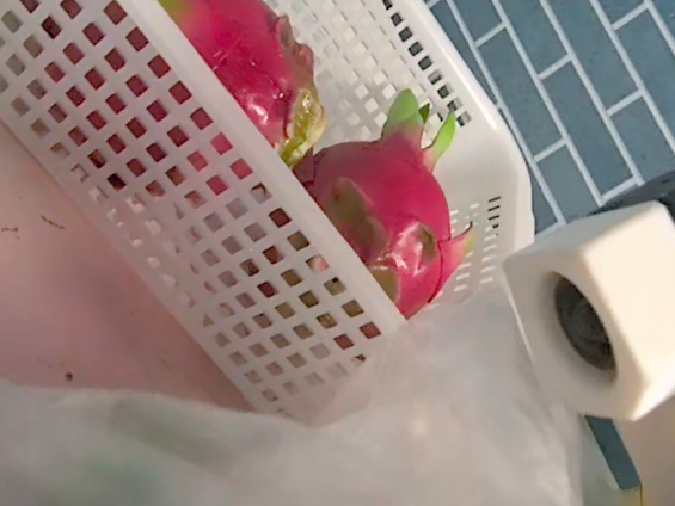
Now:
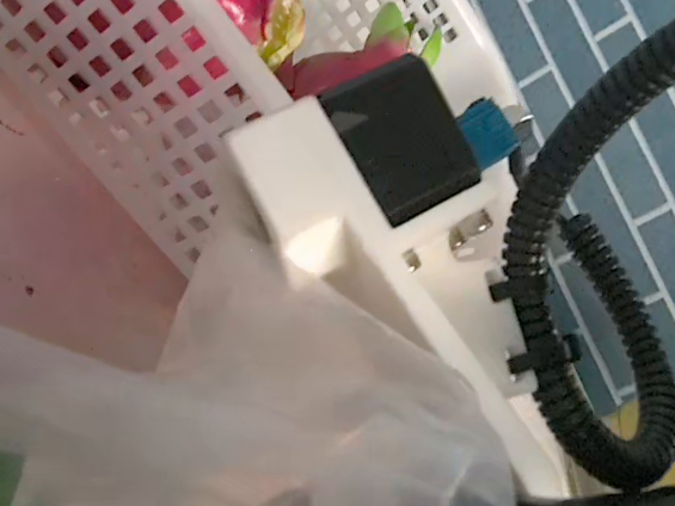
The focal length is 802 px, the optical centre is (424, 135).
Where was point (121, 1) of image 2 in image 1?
[156, 110]
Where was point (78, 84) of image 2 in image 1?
[116, 182]
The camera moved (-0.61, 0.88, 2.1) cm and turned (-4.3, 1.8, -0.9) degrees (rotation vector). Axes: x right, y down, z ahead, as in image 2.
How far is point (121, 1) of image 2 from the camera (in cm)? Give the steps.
In image 1: (156, 110)
Lens distortion: small, but non-square pixels can throw off triangulation
Depth by eye ≈ 25.2 cm
